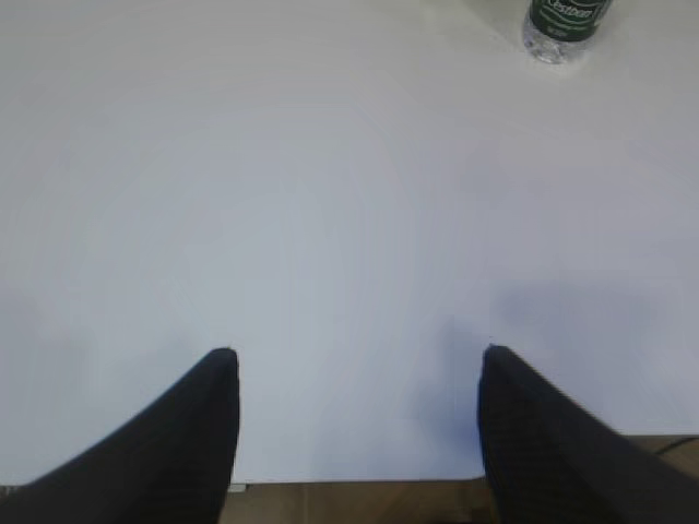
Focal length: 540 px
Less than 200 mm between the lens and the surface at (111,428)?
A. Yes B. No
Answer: B.
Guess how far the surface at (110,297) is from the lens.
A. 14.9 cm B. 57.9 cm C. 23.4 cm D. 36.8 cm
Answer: D.
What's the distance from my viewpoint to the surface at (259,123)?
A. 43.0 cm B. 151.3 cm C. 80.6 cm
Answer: A.
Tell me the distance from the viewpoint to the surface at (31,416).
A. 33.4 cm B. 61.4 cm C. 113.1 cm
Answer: A.
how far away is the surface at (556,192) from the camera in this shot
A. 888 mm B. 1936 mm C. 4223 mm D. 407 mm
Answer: D.
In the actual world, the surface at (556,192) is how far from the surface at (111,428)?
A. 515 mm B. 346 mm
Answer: B.
